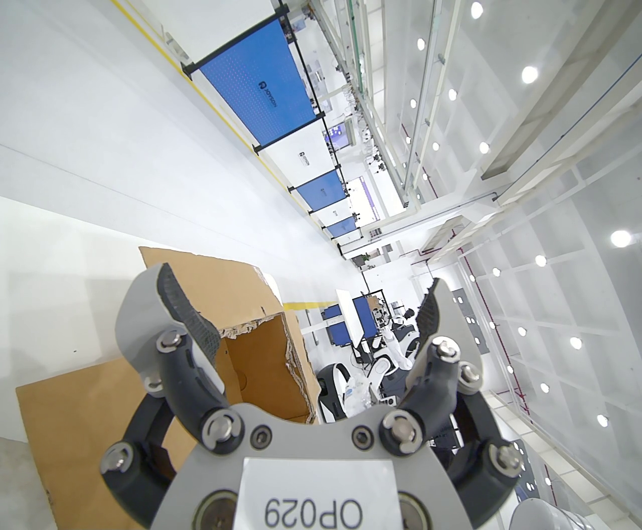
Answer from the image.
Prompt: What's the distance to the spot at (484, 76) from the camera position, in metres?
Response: Maybe 3.928 m.

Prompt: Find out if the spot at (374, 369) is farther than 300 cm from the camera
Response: no

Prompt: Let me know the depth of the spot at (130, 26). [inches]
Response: Roughly 67.1 in.

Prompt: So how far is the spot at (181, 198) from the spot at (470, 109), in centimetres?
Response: Around 577.1 cm, point to point.

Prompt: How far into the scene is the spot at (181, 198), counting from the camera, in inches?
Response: It's roughly 64.2 in from the lens.

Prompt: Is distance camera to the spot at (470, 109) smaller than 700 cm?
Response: yes

